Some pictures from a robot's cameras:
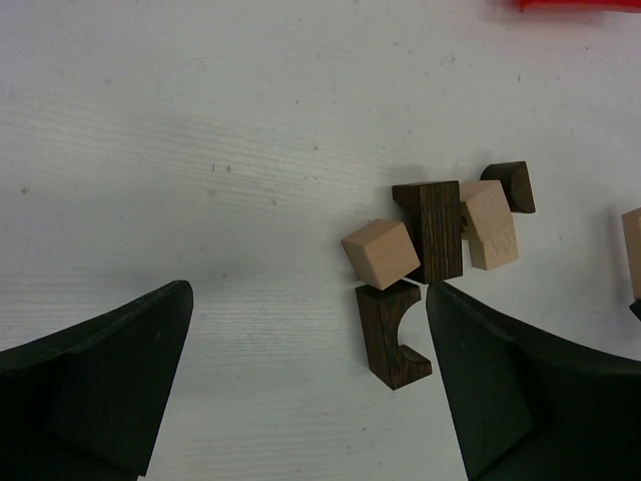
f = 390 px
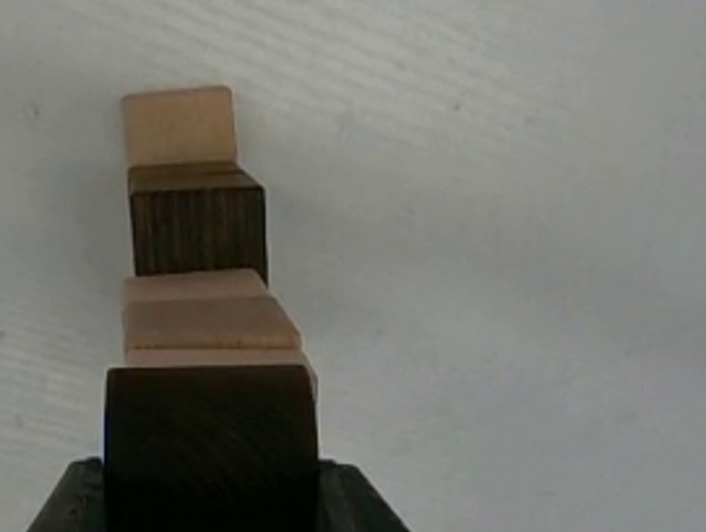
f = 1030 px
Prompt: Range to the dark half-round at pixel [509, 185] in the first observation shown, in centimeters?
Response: 25.4

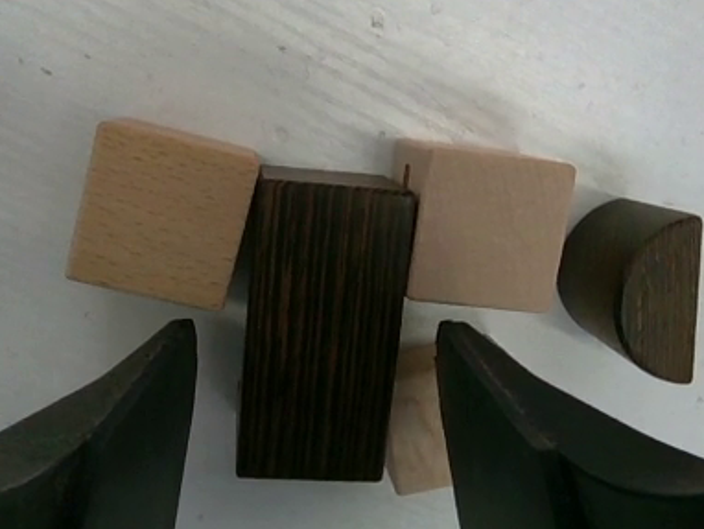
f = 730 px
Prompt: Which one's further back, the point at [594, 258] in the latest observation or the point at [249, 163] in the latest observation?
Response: point at [594, 258] in the latest observation

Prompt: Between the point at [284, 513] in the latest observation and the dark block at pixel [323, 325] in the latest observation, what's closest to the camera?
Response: dark block at pixel [323, 325] in the latest observation

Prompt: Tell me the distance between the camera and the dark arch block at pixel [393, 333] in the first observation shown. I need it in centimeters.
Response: 23.1

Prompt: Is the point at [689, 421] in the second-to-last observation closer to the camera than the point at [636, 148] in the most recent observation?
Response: No

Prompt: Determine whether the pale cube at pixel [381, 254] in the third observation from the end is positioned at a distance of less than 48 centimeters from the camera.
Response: Yes

